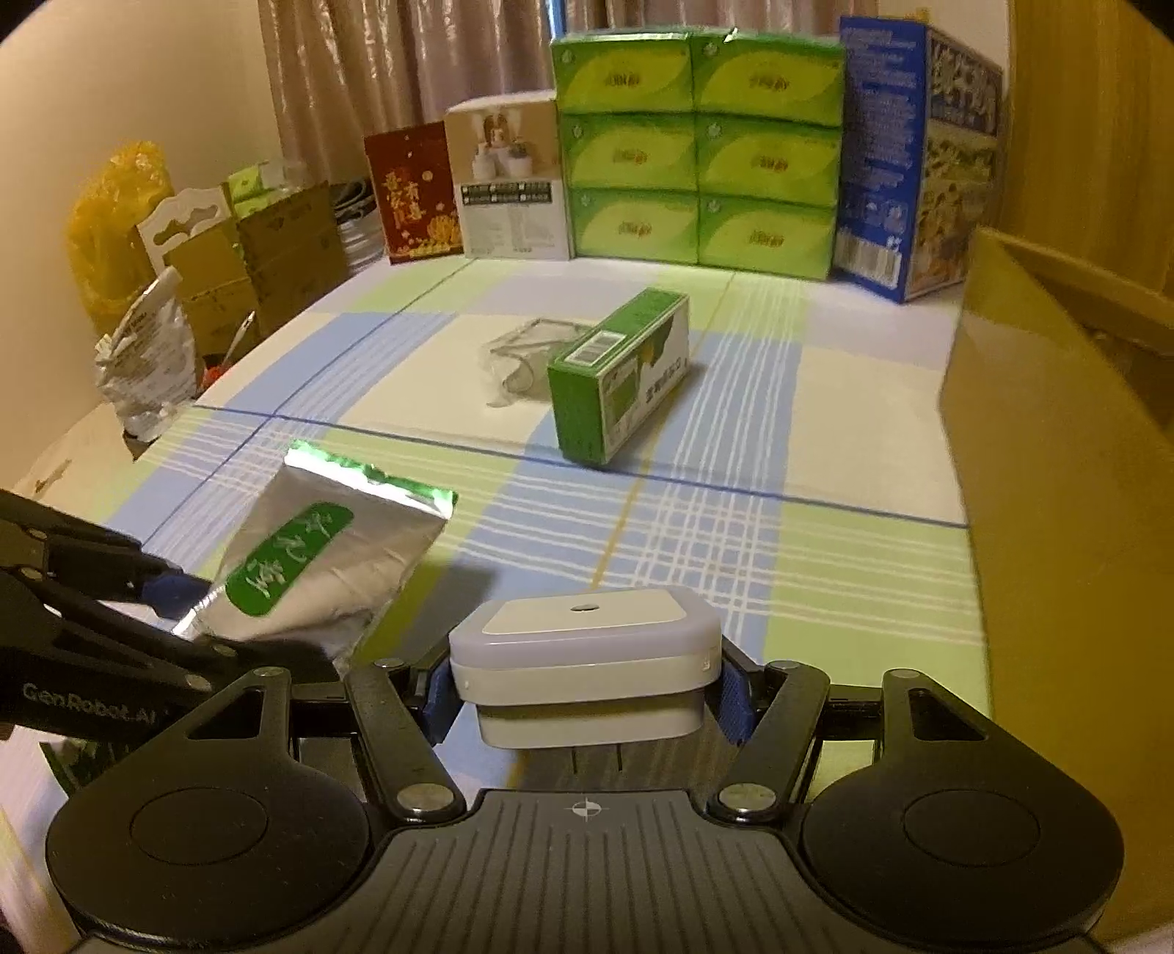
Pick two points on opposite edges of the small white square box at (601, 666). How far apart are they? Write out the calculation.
Physical size ≈ 5.4 cm
Opposite edges: (454, 678), (720, 658)
Size in the image = √((720 - 454)² + (678 - 658)²) = 267 px
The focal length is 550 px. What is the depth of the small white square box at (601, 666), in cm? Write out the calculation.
Distance from the camera = focal length × physical size / size in the image = 550 × 5.4 / 267 = 11.1 cm
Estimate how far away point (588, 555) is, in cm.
24.7
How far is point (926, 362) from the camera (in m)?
0.35
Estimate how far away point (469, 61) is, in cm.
109.9
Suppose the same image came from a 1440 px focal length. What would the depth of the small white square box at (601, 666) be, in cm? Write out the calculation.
Distance from the camera = focal length × physical size / size in the image = 1440 × 5.4 / 267 = 29.1 cm
